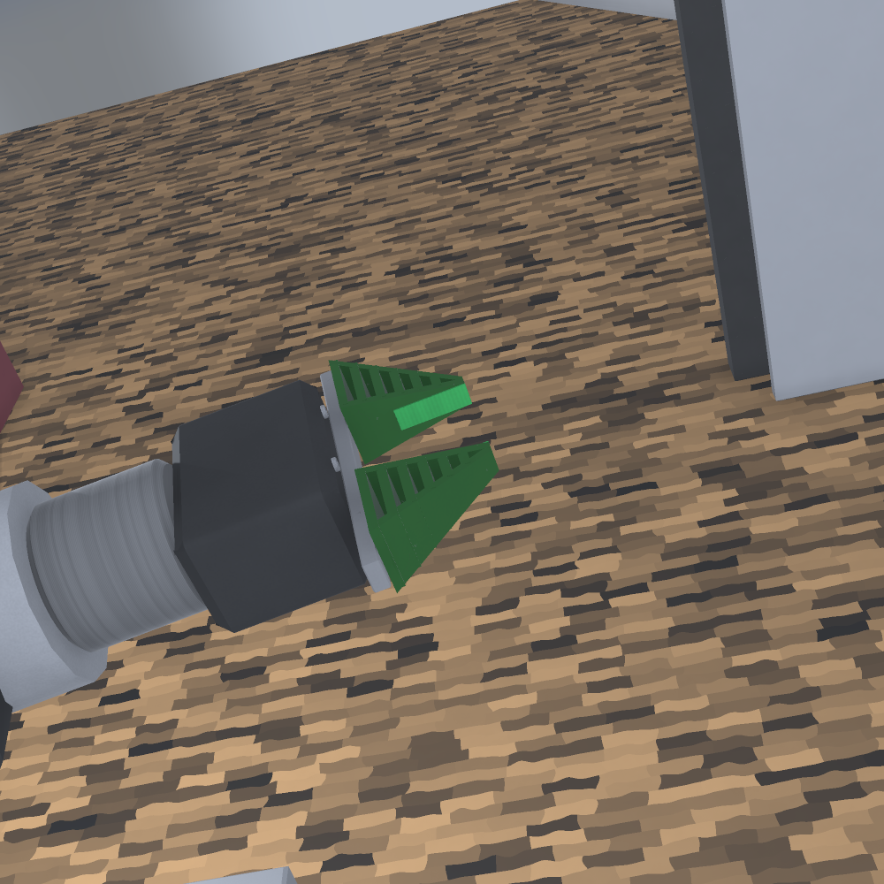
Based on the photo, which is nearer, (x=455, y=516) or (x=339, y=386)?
(x=455, y=516)

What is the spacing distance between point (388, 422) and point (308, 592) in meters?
0.07

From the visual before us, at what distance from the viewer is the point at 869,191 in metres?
2.01

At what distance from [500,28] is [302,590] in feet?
13.99

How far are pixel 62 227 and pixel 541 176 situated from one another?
154.1 centimetres

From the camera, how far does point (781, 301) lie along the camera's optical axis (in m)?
2.12

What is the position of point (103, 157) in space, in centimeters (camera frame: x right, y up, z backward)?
(-115.9, 97.4, -435.7)

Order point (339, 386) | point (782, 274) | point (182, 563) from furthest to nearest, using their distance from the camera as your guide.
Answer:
point (782, 274)
point (339, 386)
point (182, 563)

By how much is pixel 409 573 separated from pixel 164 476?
0.09 m

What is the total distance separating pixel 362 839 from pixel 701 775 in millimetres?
449

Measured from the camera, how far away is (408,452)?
2.40 metres

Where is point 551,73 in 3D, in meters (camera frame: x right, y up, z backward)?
(0.336, 1.132, -3.910)

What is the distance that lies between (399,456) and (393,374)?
192.5cm

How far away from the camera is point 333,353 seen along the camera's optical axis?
2.79 metres

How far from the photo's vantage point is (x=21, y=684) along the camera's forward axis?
42.7 cm

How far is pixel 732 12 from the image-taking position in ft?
6.08

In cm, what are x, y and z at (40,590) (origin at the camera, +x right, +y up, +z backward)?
(-13.4, -4.9, -42.4)

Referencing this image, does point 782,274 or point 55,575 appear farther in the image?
point 782,274

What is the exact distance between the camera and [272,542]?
0.41 meters

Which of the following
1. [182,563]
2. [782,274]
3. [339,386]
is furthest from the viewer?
[782,274]

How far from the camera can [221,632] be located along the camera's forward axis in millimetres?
2101

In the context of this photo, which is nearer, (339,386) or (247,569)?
(247,569)

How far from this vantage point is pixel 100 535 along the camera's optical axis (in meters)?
0.42
